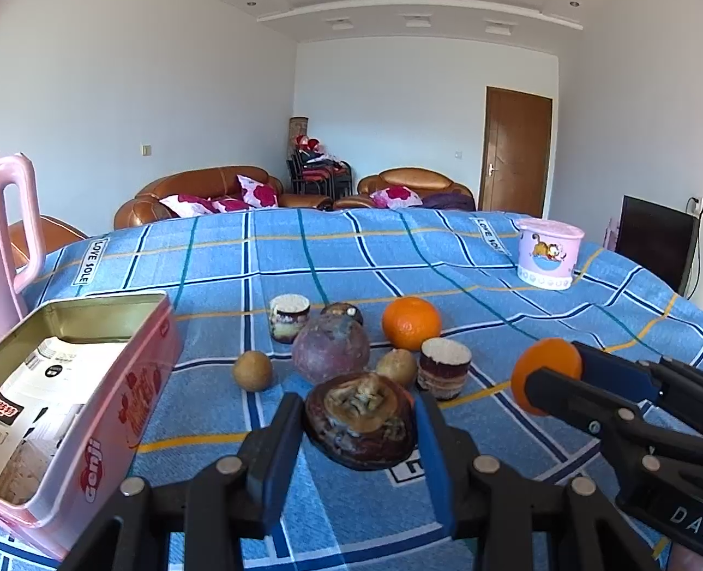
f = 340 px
Where along the depth axis is the dark brown wrinkled dried fruit @ (362, 419), counting from the camera? I'd say 0.10 m.
Give the depth of the spot at pixel (436, 322) relative to the camera. Estimated at 0.25 m.
Say the depth of the spot at pixel (80, 392). The camera is 0.17 m from the spot at pixel (80, 392).
Say the depth of the spot at pixel (470, 164). I'd say 3.89 m.
Seen from the camera, which is farther off, the spot at pixel (232, 133) or the spot at pixel (336, 80)? The spot at pixel (336, 80) is further away.
distance camera the spot at pixel (265, 110) About 3.68 m.
Please tell me the depth of the spot at pixel (329, 92) as seen from the camera. The camera is 4.06 m from the spot at pixel (329, 92).
